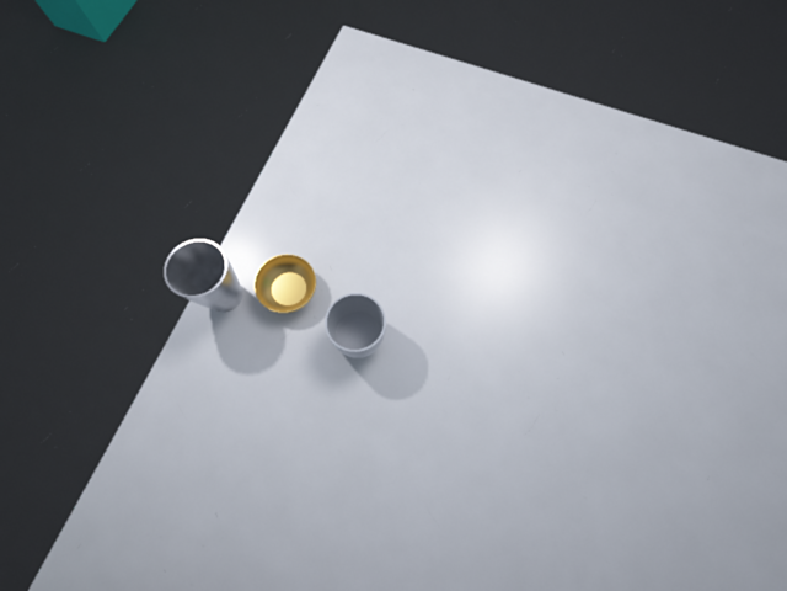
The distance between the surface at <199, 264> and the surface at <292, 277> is 12 cm.
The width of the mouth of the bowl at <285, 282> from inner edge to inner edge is 8 cm.
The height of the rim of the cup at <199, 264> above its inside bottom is 10 cm.
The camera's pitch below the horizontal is 71 degrees.
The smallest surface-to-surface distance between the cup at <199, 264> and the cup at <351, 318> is 12 cm.
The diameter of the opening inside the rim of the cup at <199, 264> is 7 cm.
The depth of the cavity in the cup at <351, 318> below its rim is 6 cm.
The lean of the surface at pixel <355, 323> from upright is 90 degrees.
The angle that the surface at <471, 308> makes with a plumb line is 90 degrees.
